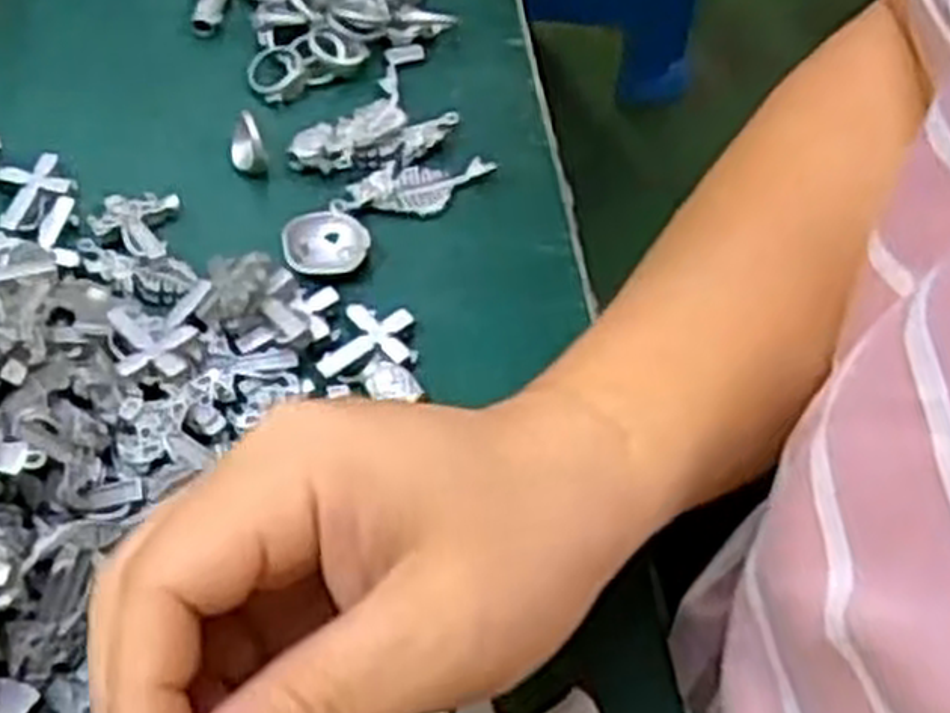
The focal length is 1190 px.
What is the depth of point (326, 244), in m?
0.387
